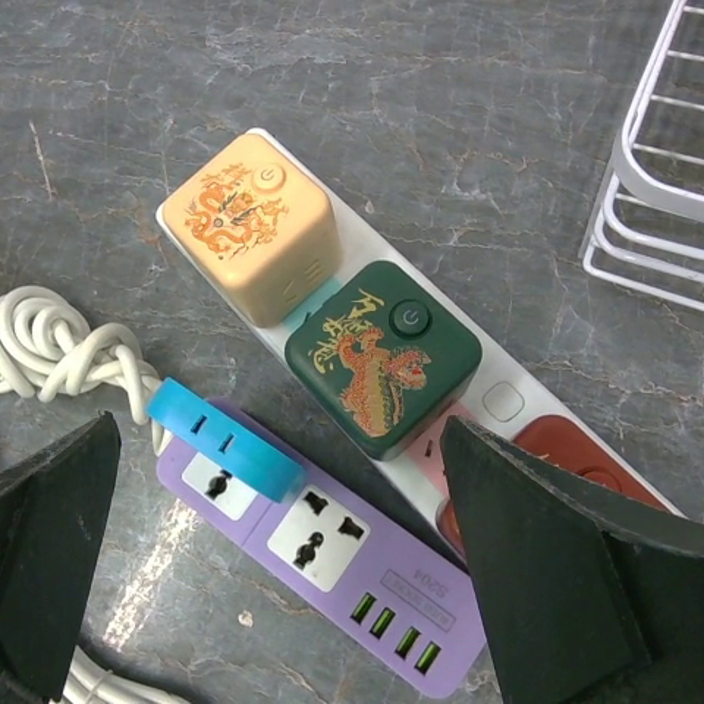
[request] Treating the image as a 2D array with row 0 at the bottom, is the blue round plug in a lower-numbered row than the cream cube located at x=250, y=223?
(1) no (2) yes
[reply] (2) yes
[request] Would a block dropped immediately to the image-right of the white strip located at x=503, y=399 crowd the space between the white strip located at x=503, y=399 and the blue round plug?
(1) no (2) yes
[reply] (1) no
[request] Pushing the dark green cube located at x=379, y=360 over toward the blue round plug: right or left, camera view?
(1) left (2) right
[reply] (1) left
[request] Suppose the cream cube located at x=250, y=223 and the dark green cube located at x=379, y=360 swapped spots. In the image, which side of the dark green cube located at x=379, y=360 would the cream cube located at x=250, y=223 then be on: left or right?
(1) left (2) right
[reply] (2) right
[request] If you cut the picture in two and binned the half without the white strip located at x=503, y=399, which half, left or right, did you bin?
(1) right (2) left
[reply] (2) left
